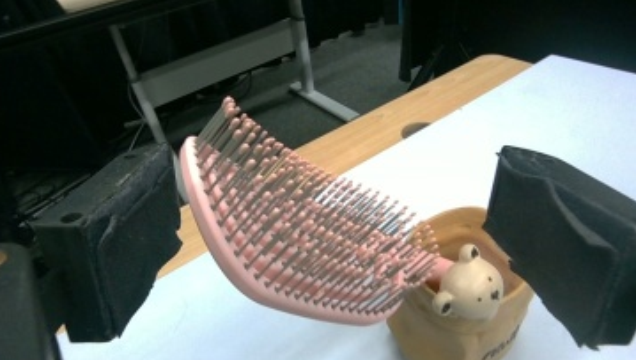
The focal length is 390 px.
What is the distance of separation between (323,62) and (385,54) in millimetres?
358

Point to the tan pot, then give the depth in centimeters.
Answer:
[461,341], 20.2 centimeters

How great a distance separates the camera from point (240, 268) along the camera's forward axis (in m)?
0.111

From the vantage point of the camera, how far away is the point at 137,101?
1.504 metres

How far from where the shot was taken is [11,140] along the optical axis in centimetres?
143.3

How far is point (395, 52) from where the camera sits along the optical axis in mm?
2210

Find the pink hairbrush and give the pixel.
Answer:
(302,226)

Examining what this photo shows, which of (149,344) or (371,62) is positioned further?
(371,62)

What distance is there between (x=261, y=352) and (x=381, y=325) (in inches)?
3.39

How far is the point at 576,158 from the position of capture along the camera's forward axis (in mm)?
379

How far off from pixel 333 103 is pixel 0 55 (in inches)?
50.52

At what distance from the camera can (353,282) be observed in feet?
0.483

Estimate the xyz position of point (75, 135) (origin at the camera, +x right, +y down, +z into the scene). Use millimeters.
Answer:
(-877, -160, 1356)

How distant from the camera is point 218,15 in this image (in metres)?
1.604

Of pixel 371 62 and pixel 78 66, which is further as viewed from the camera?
pixel 371 62

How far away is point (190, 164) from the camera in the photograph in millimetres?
114

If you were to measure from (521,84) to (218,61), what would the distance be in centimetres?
138.2

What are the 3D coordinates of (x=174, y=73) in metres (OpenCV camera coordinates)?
(-0.587, -0.434, 1.551)

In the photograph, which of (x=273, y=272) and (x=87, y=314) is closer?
(x=87, y=314)
